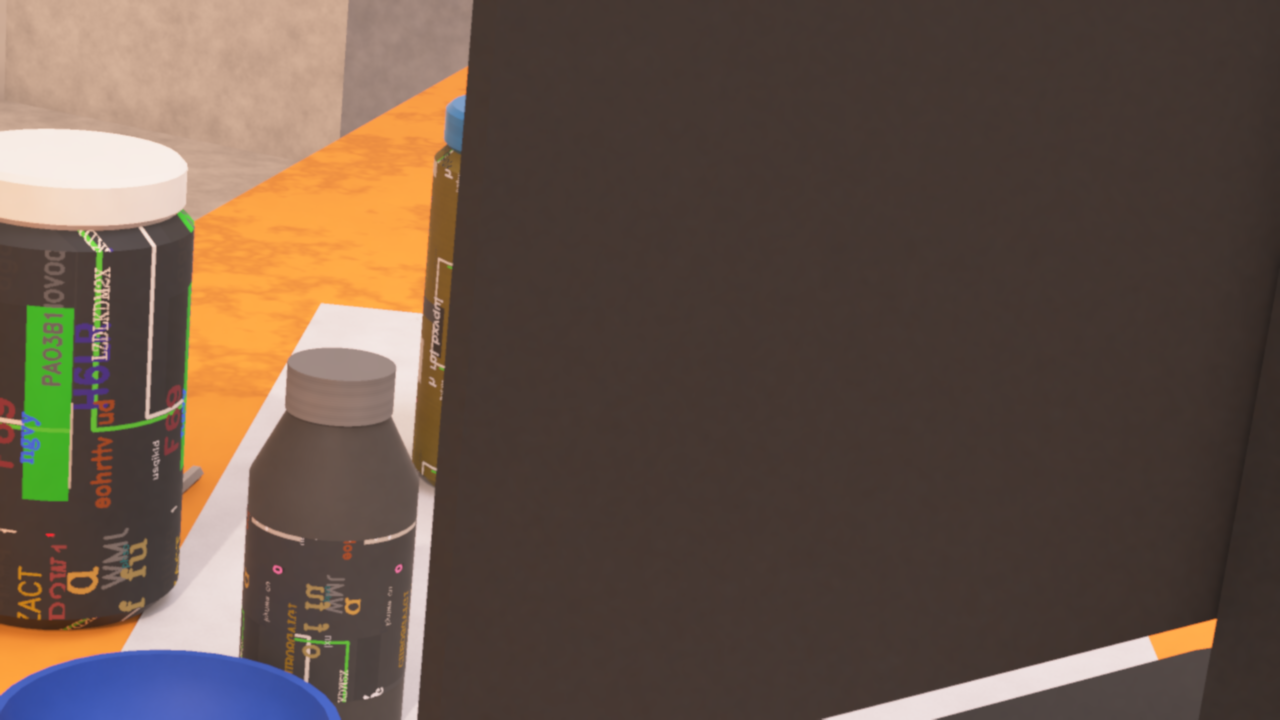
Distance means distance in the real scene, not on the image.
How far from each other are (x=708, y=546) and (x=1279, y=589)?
180mm

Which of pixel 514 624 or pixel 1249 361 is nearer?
pixel 514 624

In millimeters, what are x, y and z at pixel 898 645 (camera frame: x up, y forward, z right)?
(-66, 570, 60)

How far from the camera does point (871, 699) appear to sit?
569mm

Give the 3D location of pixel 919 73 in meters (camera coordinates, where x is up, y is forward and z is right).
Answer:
(0.061, 0.520, 0.059)

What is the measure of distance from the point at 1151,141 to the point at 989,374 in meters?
0.068

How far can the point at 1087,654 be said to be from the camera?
807 millimetres

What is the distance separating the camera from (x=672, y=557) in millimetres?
517

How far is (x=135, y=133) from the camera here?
503.7cm

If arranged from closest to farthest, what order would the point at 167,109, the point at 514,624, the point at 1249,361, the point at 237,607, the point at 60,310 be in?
the point at 514,624 < the point at 1249,361 < the point at 60,310 < the point at 237,607 < the point at 167,109

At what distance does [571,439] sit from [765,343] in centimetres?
5.1

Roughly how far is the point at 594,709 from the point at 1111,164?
0.572ft

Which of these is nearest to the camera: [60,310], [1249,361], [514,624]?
[514,624]

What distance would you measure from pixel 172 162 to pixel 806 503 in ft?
0.924

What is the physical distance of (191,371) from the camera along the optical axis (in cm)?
99.9

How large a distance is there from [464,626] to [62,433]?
0.272 m

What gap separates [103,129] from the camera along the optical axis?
5.044m

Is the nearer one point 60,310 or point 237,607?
point 60,310

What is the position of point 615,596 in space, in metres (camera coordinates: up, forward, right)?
(-0.049, 0.510, -0.005)

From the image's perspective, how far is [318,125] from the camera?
4.904 meters

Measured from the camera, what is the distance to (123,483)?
73.6cm

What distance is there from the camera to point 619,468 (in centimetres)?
50.1
